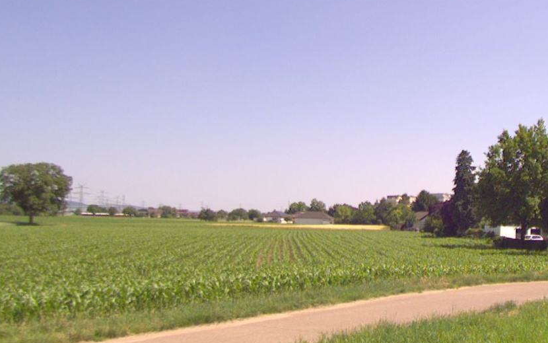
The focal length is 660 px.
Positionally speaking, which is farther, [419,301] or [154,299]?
[419,301]

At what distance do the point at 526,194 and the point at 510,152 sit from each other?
5.95 m

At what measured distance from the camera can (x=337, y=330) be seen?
33.5ft

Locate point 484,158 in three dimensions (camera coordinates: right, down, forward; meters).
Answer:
(22.89, -1.40, 69.07)

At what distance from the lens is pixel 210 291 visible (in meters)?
14.8

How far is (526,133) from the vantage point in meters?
66.3

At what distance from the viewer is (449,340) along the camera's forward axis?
29.4ft

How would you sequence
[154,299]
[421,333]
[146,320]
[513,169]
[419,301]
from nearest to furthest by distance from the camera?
[421,333], [146,320], [154,299], [419,301], [513,169]

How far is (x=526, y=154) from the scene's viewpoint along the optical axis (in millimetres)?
66007

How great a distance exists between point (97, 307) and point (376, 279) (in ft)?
26.0

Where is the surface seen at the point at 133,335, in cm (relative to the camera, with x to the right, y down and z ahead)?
(-234, 269, 1145)

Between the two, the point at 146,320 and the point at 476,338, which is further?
the point at 146,320

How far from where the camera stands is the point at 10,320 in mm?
13024

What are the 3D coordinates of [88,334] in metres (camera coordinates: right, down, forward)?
(-2.99, 2.58, 11.19)

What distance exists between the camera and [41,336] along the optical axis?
10705 mm

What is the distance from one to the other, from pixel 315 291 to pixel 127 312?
16.7ft

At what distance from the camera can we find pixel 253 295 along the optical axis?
16.6 m

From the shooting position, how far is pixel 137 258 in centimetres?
4028

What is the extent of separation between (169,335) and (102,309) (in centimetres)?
290

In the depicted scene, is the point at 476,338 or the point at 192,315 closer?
the point at 476,338

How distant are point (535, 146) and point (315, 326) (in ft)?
201

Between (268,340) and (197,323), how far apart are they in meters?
2.43

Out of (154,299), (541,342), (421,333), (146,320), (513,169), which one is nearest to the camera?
(541,342)
